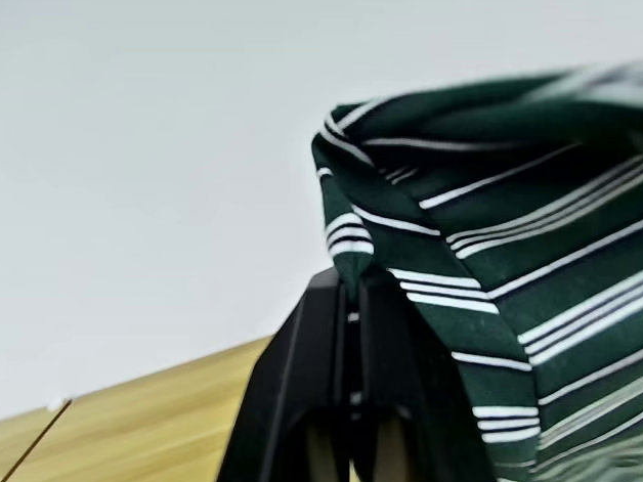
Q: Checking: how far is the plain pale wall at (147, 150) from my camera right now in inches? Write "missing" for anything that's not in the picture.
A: 19.0 inches.
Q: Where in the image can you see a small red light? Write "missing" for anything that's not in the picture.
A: missing
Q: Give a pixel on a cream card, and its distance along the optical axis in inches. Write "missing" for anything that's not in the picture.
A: missing
